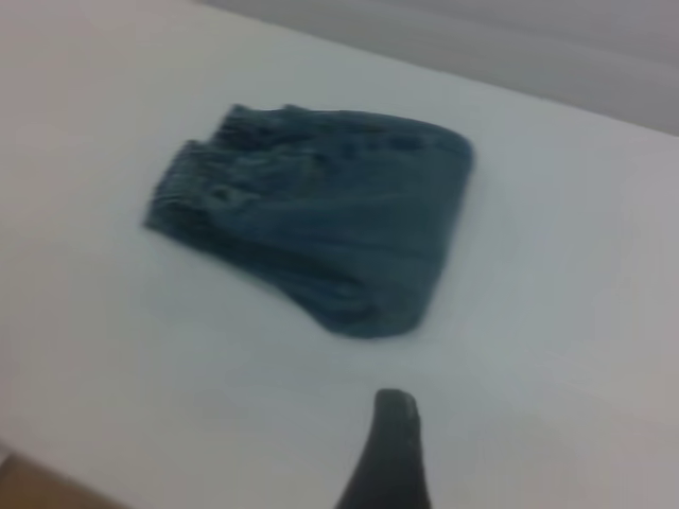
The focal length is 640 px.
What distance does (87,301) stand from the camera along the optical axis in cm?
49.3

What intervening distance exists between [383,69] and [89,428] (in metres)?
0.459

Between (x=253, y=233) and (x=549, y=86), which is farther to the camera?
(x=549, y=86)

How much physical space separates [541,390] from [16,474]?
0.351 m

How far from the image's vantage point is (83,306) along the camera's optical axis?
0.491 meters

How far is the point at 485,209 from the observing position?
55.8cm

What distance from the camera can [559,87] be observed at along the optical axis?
2.587 feet

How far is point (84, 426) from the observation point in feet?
1.419

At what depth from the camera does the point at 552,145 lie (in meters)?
0.610

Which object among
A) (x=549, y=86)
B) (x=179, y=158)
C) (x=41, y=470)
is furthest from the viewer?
(x=549, y=86)

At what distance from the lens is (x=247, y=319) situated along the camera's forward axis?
0.485m

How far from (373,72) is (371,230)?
0.757 feet

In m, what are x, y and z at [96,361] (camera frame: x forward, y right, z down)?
(0.463, -0.169, 0.071)

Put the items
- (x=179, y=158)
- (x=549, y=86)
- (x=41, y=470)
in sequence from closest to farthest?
1. (x=41, y=470)
2. (x=179, y=158)
3. (x=549, y=86)

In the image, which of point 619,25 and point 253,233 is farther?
point 619,25

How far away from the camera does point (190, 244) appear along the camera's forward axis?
528 millimetres

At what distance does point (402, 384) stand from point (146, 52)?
459 mm

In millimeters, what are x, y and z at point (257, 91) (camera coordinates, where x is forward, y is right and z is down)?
(652, -76, -171)

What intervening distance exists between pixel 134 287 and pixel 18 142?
212 mm

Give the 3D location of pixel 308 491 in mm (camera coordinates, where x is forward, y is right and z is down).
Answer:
(408, -16, 145)

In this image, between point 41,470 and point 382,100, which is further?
point 382,100

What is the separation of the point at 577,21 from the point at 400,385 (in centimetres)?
51.6

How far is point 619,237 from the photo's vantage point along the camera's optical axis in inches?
21.32
